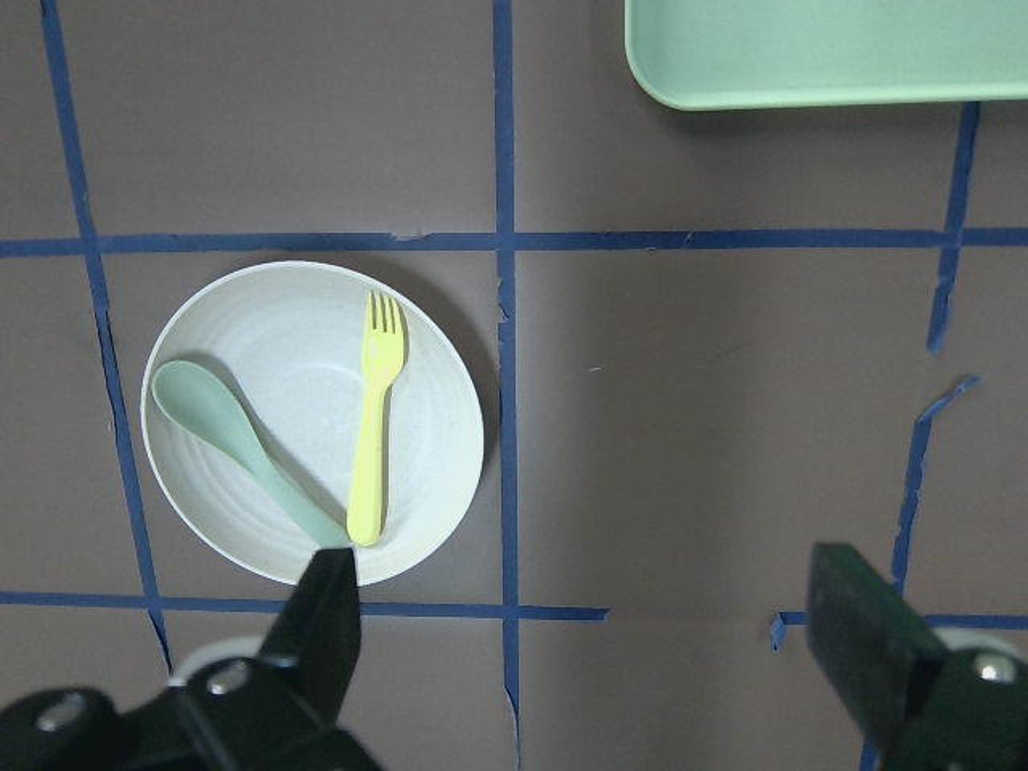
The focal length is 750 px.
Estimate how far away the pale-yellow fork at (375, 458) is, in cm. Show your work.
Physical size ≈ 15.3 cm
Opposite edges: (368, 547), (389, 297)
Size in pixels = sqrt((389 - 368)^2 + (547 - 297)^2) = 251 px
Distance = focal length * physical size / size in pixels = 750 * 15.3 / 251 = 45.7 cm
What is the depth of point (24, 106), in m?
0.40
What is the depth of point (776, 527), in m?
0.45
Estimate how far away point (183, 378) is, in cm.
42.7
